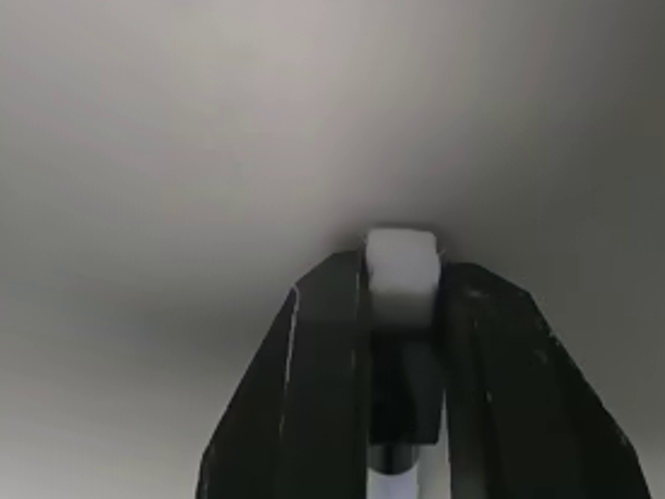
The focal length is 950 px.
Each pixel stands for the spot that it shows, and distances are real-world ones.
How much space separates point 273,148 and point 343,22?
0.056 ft

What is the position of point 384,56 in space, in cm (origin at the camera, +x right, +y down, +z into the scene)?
(0.5, -1.9, 9.5)

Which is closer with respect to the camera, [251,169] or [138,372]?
[251,169]

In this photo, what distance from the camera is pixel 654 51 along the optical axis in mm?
93

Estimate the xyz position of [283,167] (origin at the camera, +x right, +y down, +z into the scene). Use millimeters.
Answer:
(-5, -9, 105)

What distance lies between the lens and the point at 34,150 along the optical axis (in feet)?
0.345

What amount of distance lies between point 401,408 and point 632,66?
2.11 inches

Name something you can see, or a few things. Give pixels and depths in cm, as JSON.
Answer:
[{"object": "white pen", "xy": [396, 271], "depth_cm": 11.0}]

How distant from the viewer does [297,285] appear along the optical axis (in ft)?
0.362

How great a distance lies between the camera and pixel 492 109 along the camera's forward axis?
9.8cm

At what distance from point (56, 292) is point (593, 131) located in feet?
0.223

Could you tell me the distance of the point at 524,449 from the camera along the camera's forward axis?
0.291 feet

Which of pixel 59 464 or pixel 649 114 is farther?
pixel 59 464

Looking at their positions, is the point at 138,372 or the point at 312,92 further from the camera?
the point at 138,372

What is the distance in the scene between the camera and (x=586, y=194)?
0.105m

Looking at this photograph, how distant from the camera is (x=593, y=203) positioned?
10.6 cm

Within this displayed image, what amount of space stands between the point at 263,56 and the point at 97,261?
37 millimetres

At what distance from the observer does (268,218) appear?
0.110 meters
